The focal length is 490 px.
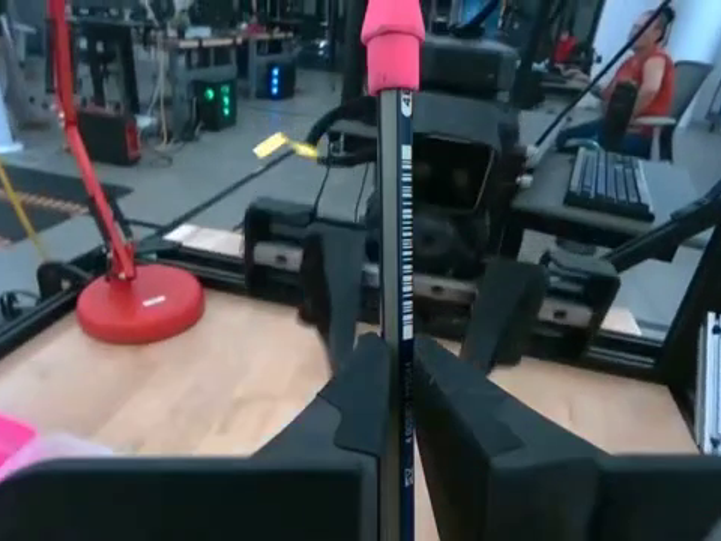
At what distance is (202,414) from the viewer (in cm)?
46.8

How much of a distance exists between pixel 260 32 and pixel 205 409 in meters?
5.628

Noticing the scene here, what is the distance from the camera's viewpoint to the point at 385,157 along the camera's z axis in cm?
10.2

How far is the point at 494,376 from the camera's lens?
21.98 inches

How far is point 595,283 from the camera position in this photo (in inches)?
9.40

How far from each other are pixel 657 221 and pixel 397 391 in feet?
2.962

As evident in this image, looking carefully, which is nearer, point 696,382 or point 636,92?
point 696,382

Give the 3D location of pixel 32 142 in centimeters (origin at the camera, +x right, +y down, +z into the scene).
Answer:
(-277.5, -108.7, 406.2)

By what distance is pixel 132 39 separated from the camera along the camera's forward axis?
157.56 inches

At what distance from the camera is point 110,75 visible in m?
4.114

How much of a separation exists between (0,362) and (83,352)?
7.8 centimetres

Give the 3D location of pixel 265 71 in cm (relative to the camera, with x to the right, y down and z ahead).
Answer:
(-108.9, -227.3, 555.0)

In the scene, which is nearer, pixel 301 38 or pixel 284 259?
pixel 284 259

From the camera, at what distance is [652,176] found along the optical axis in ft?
3.647

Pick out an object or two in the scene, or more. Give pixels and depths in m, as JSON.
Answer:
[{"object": "dark pencil", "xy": [392, 257], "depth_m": 0.103}]

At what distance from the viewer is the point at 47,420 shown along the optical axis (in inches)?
17.42

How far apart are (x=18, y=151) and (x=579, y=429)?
4592 millimetres
